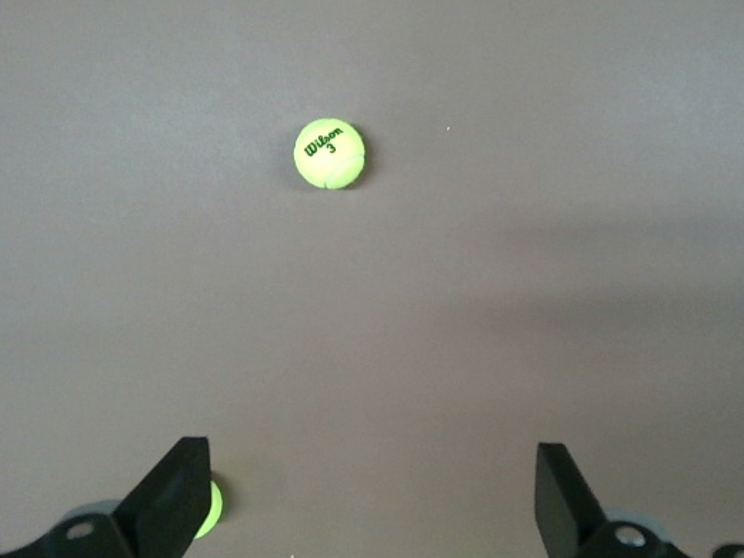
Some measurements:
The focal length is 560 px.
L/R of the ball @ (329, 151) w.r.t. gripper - left
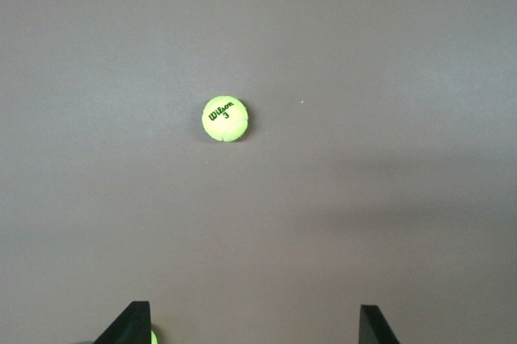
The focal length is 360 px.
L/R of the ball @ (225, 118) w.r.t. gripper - left
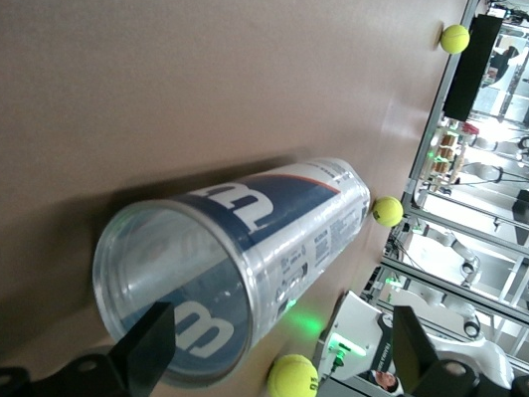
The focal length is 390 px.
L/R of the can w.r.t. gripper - left
